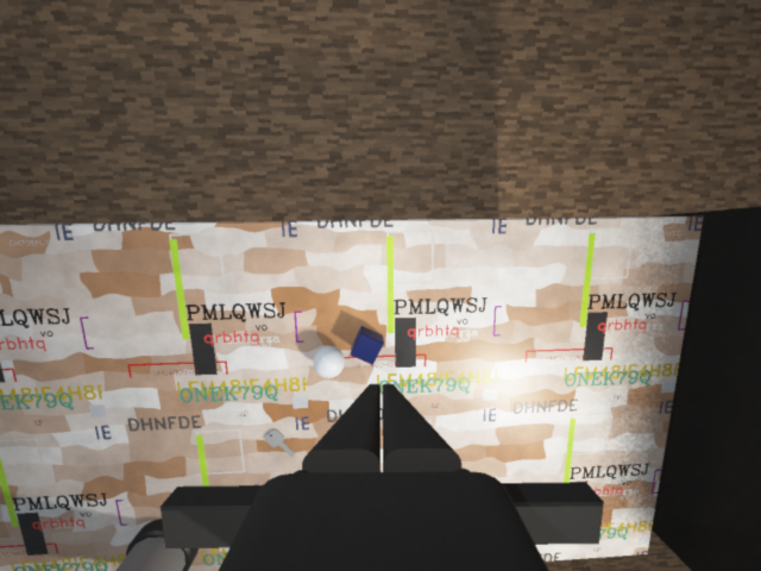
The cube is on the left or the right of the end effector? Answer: left
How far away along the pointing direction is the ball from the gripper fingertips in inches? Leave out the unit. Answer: 8.6
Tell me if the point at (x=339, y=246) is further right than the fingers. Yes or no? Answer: no
